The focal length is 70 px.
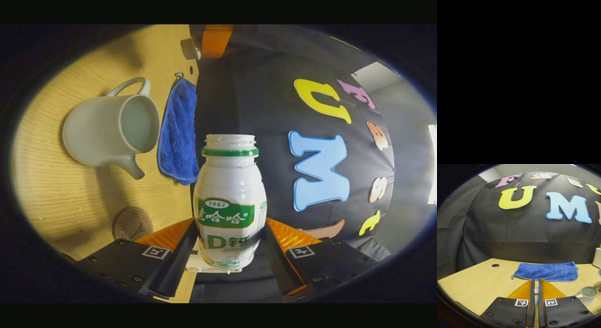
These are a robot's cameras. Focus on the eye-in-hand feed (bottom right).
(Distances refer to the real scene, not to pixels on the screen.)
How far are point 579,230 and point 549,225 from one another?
0.238m

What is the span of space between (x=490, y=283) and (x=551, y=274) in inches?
12.08

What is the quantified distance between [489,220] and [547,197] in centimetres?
54.7

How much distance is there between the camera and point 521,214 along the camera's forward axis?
1.731ft

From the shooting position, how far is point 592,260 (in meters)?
0.359

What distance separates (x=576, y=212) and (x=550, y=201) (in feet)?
0.752

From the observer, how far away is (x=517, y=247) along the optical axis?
0.569 m

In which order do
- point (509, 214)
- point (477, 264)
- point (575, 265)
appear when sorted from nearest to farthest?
point (575, 265)
point (477, 264)
point (509, 214)

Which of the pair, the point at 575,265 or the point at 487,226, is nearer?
the point at 575,265

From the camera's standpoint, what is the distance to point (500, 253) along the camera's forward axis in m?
0.634

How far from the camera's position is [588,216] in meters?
0.320

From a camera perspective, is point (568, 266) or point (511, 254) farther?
point (511, 254)

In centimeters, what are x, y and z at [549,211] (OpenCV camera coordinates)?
(21.6, -30.1, 45.2)

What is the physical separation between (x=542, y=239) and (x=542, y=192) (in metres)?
0.493

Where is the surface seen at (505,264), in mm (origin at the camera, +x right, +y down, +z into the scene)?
(-109, 157, 527)

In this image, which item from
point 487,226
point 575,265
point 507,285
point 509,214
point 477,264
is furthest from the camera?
point 487,226

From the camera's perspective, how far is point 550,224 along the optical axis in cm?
46.2

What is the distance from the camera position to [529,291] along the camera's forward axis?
0.288 ft

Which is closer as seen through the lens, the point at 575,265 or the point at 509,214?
the point at 575,265

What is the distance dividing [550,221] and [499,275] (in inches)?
20.53

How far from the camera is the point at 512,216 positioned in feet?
1.788

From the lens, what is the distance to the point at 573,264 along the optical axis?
347 mm

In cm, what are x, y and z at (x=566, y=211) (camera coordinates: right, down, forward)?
(33.8, -30.8, 40.2)
